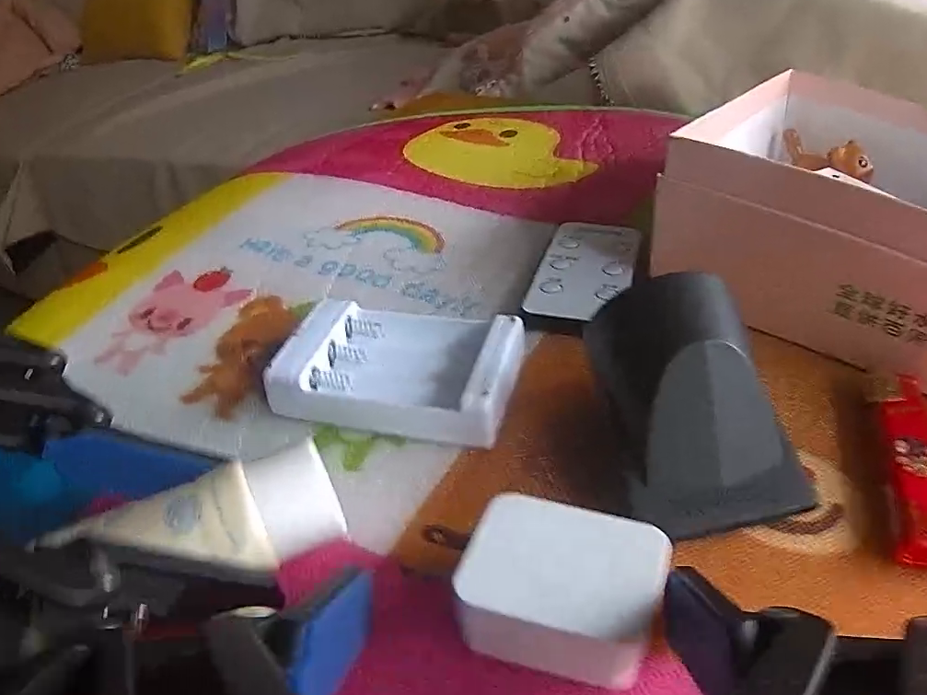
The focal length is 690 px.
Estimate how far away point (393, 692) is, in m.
0.148
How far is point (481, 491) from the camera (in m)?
0.195
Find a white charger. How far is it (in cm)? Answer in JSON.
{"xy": [560, 585], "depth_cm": 13.1}
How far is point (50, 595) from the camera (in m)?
0.108
